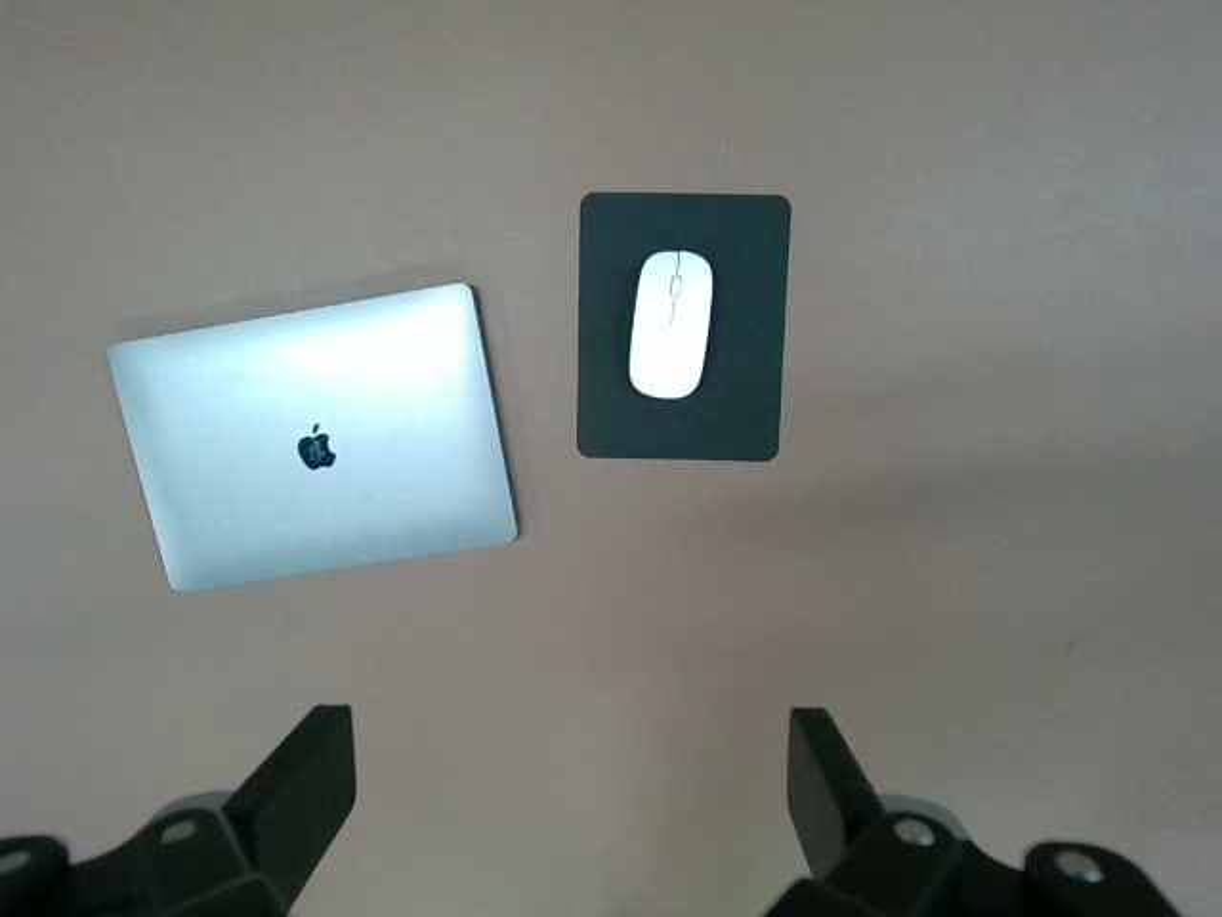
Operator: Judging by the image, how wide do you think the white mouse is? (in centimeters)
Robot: 5.6
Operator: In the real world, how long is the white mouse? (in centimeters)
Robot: 11.4
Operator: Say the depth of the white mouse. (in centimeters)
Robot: 56.7
